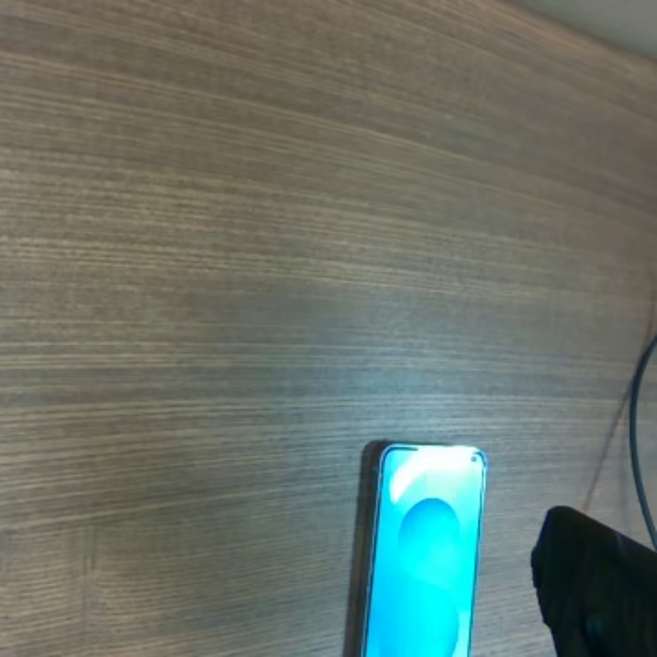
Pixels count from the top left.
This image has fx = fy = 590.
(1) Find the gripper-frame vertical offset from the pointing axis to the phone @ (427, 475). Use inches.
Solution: down: 5.1
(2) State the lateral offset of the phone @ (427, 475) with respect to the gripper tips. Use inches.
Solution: right: 3.6
